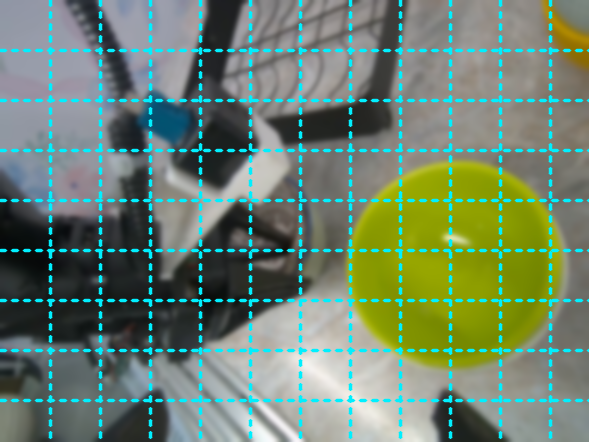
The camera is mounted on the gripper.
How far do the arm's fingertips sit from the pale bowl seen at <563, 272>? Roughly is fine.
I'd put it at 13cm.
